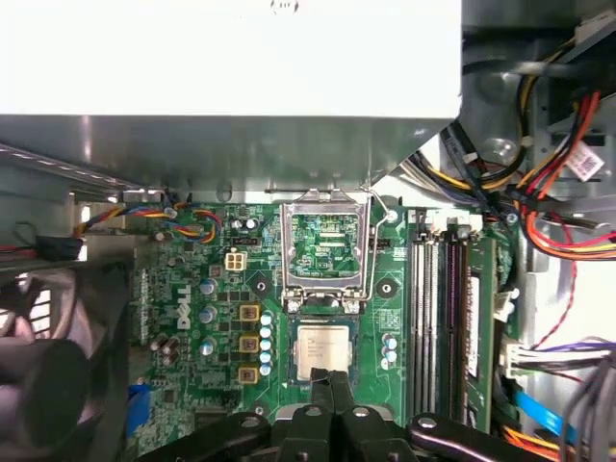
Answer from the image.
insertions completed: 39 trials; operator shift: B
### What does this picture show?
A black gripper reaches into an open computer case, over a green circuit board with a square silvery processor, memory slots and colourful cables.

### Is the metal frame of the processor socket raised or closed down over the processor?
Raised

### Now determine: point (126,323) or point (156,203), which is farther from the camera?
I think point (156,203).

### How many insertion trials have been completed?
39 trials have been completed.

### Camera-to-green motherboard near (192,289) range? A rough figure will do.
It's about 229 mm away.

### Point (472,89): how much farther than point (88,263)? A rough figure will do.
Around 90 mm deeper.

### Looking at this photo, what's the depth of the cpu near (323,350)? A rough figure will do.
Approximately 222 mm.

